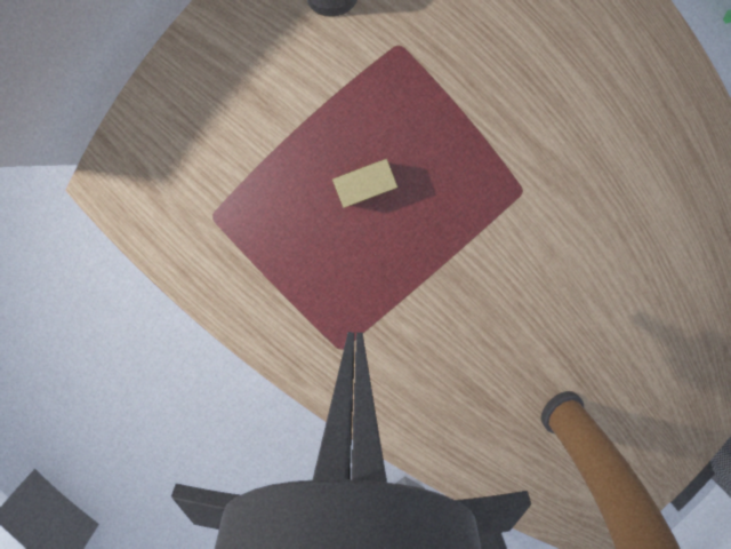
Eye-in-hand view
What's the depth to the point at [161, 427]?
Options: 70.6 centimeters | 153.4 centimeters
153.4 centimeters
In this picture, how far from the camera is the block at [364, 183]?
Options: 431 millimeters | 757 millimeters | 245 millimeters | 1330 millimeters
431 millimeters
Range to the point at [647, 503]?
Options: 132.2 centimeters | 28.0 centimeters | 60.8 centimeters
28.0 centimeters
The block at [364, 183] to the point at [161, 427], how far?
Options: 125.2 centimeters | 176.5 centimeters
176.5 centimeters
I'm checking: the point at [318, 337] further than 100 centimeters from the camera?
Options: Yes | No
No
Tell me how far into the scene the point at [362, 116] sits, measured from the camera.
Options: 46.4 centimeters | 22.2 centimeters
46.4 centimeters
